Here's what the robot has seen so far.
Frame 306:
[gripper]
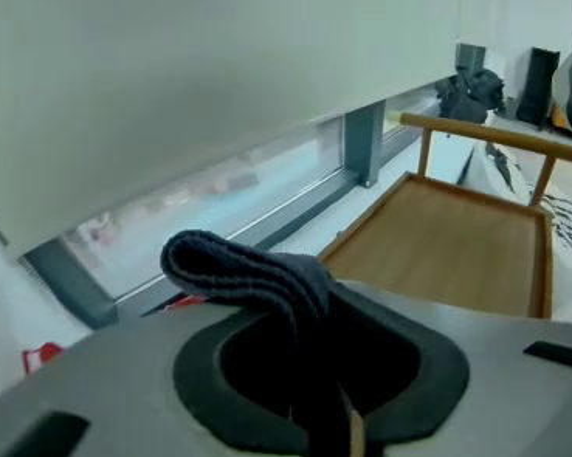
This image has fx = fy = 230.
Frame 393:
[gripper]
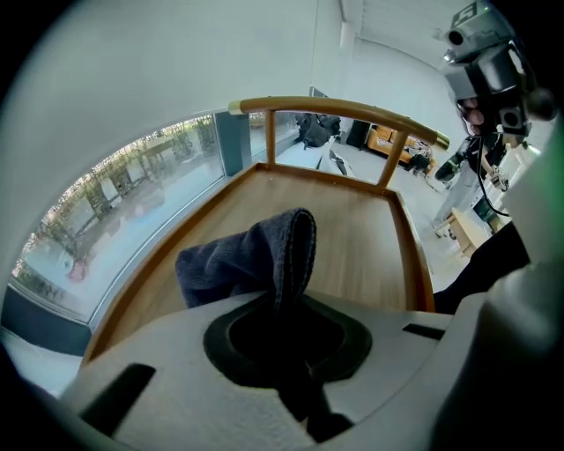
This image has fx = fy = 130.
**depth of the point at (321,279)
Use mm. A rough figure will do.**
around 119 mm

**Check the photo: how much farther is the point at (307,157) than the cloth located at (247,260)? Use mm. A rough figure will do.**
around 930 mm

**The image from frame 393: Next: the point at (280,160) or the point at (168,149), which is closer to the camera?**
the point at (168,149)

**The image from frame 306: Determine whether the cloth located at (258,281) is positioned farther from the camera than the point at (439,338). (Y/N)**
Y

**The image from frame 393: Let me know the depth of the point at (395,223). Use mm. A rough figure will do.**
around 164 mm

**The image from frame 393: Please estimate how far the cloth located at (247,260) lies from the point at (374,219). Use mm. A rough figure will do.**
around 180 mm

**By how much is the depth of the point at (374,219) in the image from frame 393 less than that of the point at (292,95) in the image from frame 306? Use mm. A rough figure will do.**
207 mm

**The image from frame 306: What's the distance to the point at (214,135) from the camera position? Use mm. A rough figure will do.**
around 332 mm

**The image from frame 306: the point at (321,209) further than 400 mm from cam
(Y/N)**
Y

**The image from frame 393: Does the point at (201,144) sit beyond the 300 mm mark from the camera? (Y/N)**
Y

